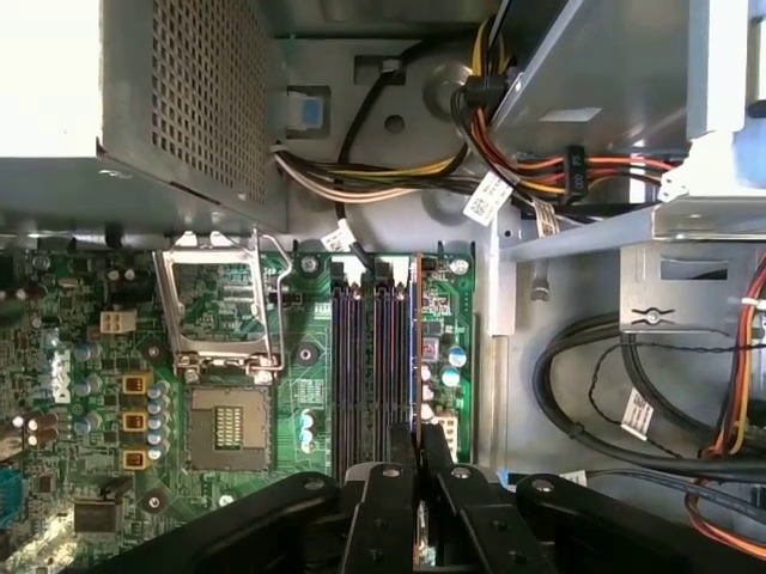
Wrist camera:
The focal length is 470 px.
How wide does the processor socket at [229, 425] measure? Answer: 4.0 cm.
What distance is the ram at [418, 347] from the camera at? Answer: 22.1 cm.
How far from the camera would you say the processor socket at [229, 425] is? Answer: 23.1 cm.
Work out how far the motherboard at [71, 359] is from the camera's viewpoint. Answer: 23.3 cm.
